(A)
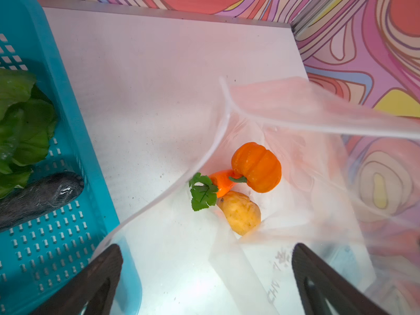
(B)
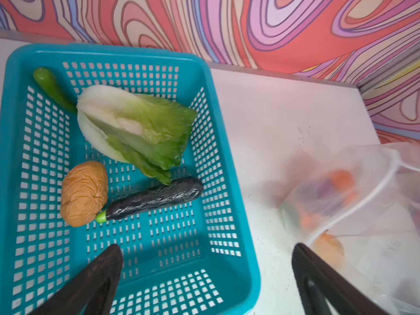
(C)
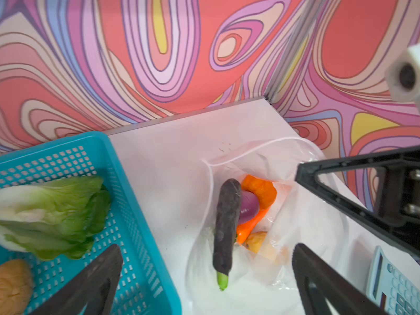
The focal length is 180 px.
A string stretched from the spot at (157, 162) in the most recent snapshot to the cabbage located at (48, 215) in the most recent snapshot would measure 23.6 cm.
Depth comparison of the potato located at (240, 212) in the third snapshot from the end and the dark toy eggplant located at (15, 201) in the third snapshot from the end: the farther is the potato.
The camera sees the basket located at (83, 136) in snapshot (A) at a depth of 17.9 cm.
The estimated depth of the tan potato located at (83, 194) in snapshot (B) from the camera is 22.8 cm.
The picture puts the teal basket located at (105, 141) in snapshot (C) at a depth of 34.3 cm.
